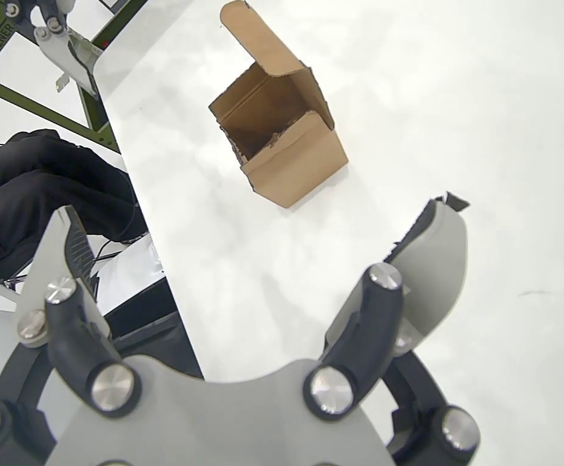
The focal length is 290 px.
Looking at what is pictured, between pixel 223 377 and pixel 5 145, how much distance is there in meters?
0.82

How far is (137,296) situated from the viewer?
25.88 inches

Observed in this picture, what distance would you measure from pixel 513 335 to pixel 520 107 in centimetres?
18.3

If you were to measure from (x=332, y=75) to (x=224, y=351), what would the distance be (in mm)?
327

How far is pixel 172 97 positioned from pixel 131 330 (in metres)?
0.64

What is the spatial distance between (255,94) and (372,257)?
7.36 inches

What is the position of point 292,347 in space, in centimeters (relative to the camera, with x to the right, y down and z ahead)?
(0.7, 11.1, 30.7)

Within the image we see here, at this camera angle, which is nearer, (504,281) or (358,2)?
(504,281)

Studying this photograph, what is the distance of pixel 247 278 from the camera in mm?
330

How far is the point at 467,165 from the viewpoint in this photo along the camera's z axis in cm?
26.6

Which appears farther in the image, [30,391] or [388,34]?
[388,34]

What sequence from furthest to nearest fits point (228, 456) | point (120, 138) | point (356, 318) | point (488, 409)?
point (120, 138) → point (488, 409) → point (356, 318) → point (228, 456)

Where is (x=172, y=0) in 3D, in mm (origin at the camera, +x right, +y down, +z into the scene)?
(-185, -399, 422)

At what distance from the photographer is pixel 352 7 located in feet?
1.01

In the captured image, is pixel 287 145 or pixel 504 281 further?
pixel 504 281

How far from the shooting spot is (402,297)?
87 millimetres

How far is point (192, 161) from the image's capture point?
14.64 inches

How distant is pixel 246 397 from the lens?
63 millimetres

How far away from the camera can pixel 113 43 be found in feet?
1.54

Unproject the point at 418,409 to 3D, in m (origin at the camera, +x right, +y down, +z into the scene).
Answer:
(0.034, 0.045, 0.084)

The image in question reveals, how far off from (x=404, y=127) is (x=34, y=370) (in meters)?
0.31

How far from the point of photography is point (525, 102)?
0.827ft

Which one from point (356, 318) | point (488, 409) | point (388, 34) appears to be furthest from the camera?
point (388, 34)
